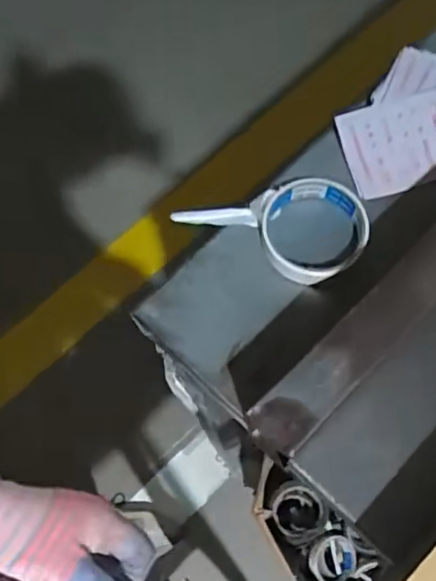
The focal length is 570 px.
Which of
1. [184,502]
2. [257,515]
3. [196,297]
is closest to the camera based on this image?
[196,297]

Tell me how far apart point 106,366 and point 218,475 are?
0.352 m

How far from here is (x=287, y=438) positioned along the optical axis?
34.2 centimetres

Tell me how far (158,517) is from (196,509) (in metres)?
0.088

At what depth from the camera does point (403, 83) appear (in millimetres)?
523

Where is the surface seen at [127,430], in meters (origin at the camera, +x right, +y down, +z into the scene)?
(-0.203, 0.318, 1.259)

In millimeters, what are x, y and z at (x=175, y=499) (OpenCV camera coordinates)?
(-94, 460, 1202)

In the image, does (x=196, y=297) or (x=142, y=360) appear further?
(x=142, y=360)

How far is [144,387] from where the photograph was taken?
4.136ft

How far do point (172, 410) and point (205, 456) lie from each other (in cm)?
12.5

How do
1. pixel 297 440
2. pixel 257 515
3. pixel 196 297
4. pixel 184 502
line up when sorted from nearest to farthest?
pixel 297 440
pixel 196 297
pixel 257 515
pixel 184 502

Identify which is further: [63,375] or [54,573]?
[63,375]

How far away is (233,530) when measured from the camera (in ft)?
3.893

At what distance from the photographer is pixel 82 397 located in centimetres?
129.4

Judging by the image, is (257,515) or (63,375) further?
(63,375)

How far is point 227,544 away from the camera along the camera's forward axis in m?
1.192

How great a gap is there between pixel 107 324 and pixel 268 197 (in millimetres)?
931

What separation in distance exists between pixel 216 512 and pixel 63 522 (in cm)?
88.8

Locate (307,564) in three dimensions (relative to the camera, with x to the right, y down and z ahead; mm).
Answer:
(151, 464, 903)

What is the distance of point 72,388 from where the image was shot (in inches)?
51.24

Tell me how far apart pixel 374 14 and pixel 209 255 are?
1.412 meters

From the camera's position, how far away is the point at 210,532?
1.193 m

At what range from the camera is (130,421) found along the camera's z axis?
1.260 m
